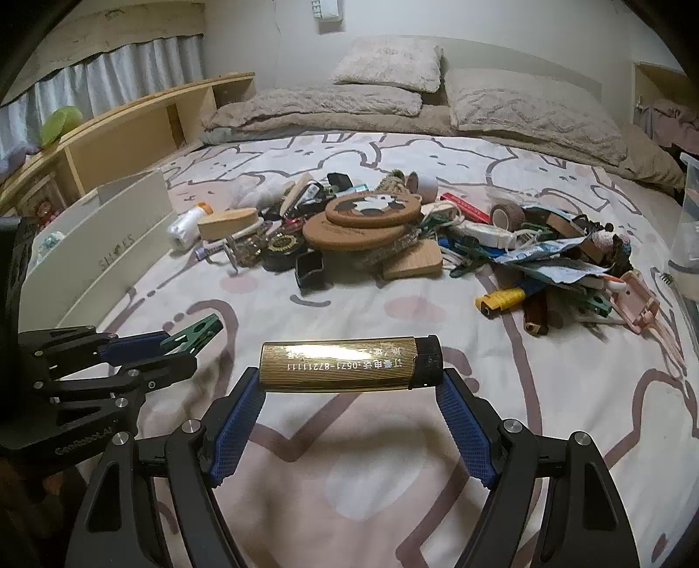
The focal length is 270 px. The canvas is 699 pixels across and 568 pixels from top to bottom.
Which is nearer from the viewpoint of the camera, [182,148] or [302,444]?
[302,444]

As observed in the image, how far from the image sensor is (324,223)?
0.25 meters

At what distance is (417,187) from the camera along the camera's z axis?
1.002 ft

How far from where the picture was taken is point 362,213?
0.23 m

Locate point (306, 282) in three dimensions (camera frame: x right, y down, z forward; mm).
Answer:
(-39, -15, 226)

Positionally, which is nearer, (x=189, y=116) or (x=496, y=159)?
(x=496, y=159)

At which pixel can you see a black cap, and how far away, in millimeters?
(428, 362), 107 millimeters

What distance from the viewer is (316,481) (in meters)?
0.12

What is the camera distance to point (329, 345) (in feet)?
0.37

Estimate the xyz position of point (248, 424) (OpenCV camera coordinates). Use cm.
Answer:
(-3.9, 4.7, 8.9)

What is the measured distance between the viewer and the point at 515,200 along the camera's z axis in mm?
280

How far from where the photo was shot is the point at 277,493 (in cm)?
11.1

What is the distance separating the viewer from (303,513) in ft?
0.34

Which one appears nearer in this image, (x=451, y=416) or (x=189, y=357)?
(x=451, y=416)

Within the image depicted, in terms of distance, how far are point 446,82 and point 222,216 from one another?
96.8cm

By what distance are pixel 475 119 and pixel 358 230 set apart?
2.308 ft

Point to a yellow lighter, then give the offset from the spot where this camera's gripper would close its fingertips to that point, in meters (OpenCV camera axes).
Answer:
(500, 299), offset (0.115, -0.037, 0.058)

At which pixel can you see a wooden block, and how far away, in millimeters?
(227, 223), 283 millimeters

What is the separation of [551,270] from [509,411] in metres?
0.11

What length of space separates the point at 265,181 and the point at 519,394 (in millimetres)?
530
